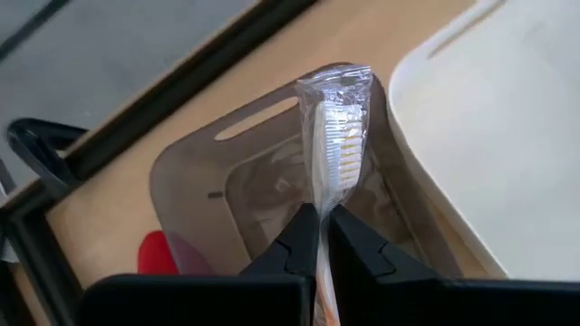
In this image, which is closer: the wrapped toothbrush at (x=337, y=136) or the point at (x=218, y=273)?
the wrapped toothbrush at (x=337, y=136)
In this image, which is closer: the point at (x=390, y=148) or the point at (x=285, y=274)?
the point at (x=285, y=274)
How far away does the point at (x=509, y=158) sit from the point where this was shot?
20.5cm
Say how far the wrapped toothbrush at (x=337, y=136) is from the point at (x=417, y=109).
13.2cm
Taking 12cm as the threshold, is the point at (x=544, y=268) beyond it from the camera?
yes
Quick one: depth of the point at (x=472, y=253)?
20.9cm
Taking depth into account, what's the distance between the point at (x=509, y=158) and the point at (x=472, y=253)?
7.3cm
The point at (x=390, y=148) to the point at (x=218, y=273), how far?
16.7cm
